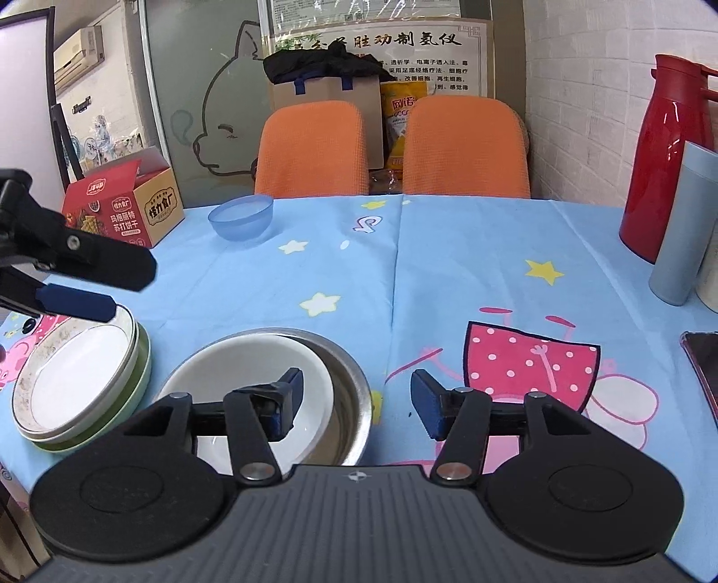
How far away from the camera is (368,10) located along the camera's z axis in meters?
0.993

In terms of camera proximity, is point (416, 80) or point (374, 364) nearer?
point (374, 364)

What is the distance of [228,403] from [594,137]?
0.917 metres

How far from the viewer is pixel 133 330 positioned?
0.822 ft

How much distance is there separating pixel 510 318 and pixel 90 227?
0.679 meters

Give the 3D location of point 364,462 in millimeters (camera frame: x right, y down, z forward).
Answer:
(3, 106, 190)

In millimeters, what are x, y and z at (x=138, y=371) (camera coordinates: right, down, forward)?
(-190, 68, 237)

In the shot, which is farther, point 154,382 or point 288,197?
point 288,197

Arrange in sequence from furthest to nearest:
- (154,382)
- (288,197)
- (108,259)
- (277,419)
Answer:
(288,197) → (154,382) → (108,259) → (277,419)

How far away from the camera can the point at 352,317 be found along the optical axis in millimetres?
308

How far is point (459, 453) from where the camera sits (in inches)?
2.45

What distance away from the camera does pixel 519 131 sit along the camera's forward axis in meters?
0.823

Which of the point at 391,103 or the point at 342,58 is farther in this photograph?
the point at 391,103

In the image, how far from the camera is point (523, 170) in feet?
2.769

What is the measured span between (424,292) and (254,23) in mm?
1516

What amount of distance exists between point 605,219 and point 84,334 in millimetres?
752

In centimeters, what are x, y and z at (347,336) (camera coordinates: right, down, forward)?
(-1.1, 3.8, 28.7)

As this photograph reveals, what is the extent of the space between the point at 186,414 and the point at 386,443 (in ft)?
0.507

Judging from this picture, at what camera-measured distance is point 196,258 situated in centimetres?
43.6

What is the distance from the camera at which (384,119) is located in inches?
46.25

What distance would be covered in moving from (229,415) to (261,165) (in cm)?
103.1

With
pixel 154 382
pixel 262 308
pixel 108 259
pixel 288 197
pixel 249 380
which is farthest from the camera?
pixel 288 197

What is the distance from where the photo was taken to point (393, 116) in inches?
45.91
